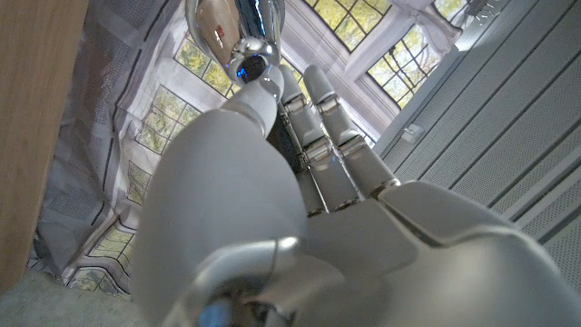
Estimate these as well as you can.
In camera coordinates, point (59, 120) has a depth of 0.554m.
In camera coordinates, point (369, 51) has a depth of 0.540m.
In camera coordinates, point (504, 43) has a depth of 1.129m.
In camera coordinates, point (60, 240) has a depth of 0.702m.
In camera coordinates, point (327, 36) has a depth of 0.507m.
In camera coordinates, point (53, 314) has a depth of 0.744m.
